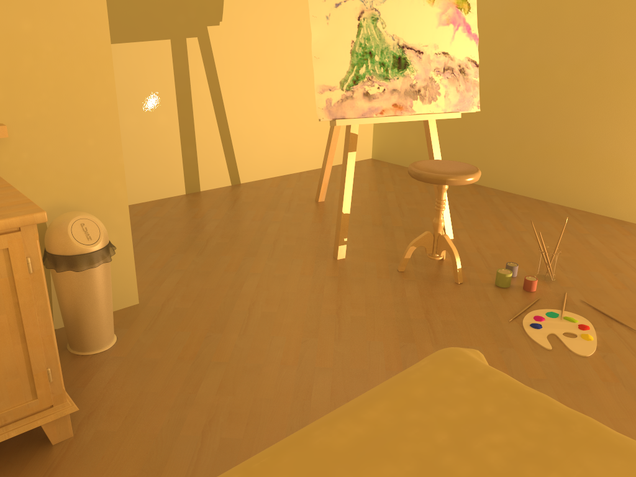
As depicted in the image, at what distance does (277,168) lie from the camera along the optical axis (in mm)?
4580

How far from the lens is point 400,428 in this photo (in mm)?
1108

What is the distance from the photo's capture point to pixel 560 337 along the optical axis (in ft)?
7.41

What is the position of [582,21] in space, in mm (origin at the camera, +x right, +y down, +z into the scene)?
(1736, -1426, 3617)

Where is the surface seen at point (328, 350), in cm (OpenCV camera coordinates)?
(4, 44, 214)

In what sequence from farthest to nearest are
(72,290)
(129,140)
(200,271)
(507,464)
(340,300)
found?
(129,140) → (200,271) → (340,300) → (72,290) → (507,464)

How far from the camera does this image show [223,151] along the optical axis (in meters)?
4.19

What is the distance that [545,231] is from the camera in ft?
11.4

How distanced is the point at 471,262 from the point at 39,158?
2.13 m

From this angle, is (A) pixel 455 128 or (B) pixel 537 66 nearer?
(B) pixel 537 66

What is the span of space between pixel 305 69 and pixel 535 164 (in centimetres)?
195

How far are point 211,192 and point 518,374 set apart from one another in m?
2.74

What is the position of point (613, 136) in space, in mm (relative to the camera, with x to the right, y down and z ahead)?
(1951, -673, 3630)

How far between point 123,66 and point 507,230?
2.65 metres

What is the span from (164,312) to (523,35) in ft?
10.4

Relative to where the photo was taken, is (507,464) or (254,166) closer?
(507,464)

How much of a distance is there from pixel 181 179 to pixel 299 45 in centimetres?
144

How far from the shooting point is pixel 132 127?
366 centimetres

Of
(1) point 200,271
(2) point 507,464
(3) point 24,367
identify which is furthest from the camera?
(1) point 200,271

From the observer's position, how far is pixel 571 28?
3.68 meters

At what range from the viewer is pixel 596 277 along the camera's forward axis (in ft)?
9.30

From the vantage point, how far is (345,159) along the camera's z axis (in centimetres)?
293

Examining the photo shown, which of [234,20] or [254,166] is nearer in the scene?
[234,20]
